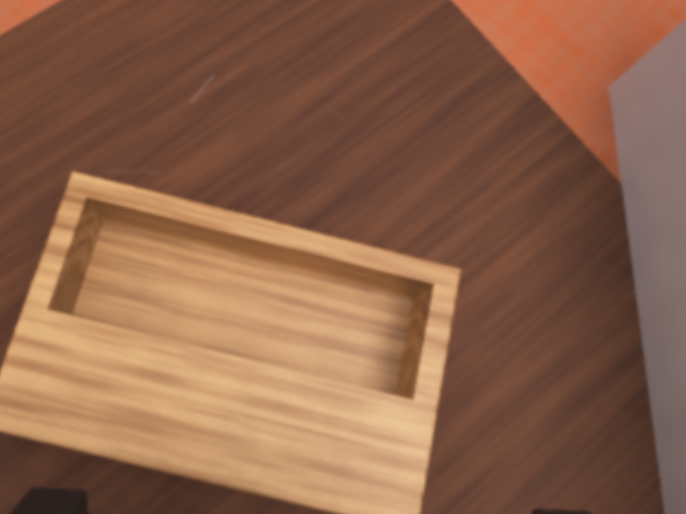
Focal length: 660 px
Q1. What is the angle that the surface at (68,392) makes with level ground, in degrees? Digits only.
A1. 0

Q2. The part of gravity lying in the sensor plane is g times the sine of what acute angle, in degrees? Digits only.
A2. 15

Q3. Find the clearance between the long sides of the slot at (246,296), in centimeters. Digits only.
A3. 2.9

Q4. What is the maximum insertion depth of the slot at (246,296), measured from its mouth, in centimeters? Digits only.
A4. 2.2

